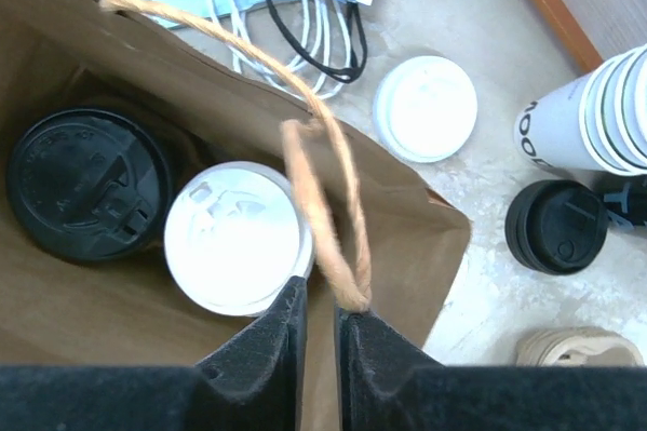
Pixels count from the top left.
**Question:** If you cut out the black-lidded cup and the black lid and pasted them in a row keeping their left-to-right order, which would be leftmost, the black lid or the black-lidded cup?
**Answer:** The black-lidded cup

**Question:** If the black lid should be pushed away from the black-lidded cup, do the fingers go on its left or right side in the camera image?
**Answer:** Left

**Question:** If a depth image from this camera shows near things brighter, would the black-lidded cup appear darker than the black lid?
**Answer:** No

